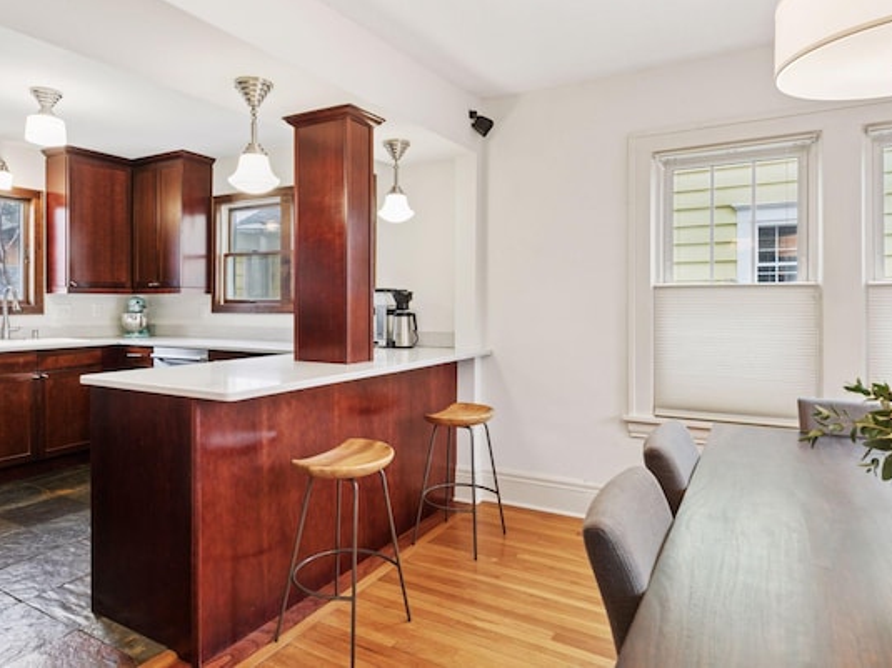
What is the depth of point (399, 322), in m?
3.87
